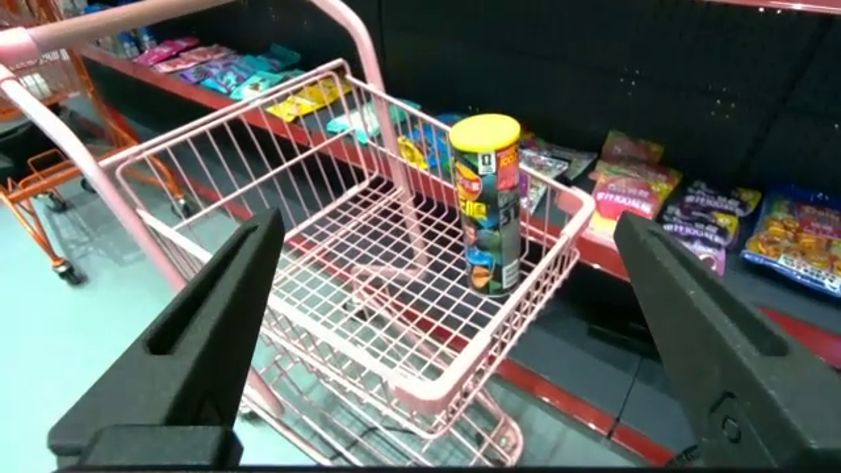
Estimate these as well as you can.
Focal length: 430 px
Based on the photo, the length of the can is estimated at 21 cm.
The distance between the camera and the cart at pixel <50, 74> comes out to 141 cm.
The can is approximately 6 cm in width.
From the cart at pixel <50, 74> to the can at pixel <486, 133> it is 168 cm.
